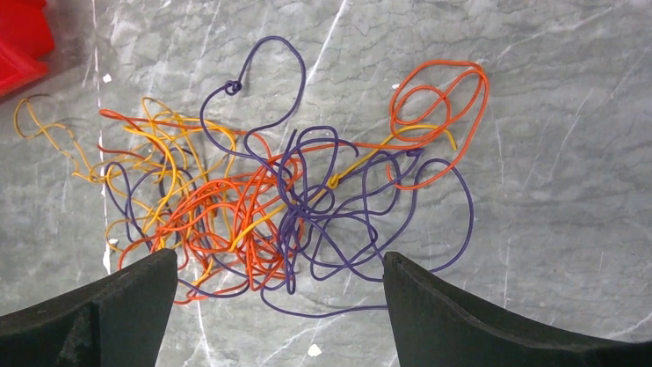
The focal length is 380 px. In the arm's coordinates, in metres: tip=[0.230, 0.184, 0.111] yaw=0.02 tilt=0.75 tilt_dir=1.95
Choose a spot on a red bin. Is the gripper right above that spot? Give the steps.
Red bin: pixel (2, 25)
Where the gripper would land: (330, 215)
Offset right in the picture: about -0.204 m
Offset up in the picture: about 0.116 m
Picture right, in the arm's axes = (cos(yaw), sin(yaw)) = (cos(0.02), sin(0.02)) = (1.000, 0.020)
Picture up, in the arm's axes = (-sin(yaw), cos(yaw)) = (-0.020, 1.000)
Move = offset right * picture right + offset up * picture up = -0.204 * (1.000, 0.020) + 0.116 * (-0.020, 1.000) = (-0.206, 0.112) m
New position = tip + move = (0.230, 0.184) + (-0.206, 0.112) = (0.024, 0.296) m
Distance to move = sqrt((-0.206)^2 + 0.112^2) = 0.234 m
Lined up (within 0.02 m)? 0.234 >= 0.02, so no
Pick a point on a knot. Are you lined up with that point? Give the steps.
Knot: pixel (232, 87)
Where the gripper would land: (330, 215)
Offset right in the picture: about -0.065 m
Offset up in the picture: about 0.078 m
Picture right, in the arm's axes = (cos(yaw), sin(yaw)) = (cos(0.02), sin(0.02)) = (1.000, 0.020)
Picture up, in the arm's axes = (-sin(yaw), cos(yaw)) = (-0.020, 1.000)
Move = offset right * picture right + offset up * picture up = -0.065 * (1.000, 0.020) + 0.078 * (-0.020, 1.000) = (-0.067, 0.077) m
New position = tip + move = (0.230, 0.184) + (-0.067, 0.077) = (0.163, 0.261) m
Distance to move = sqrt((-0.067)^2 + 0.077^2) = 0.102 m
Lined up (within 0.02 m)? 0.102 >= 0.02, so no
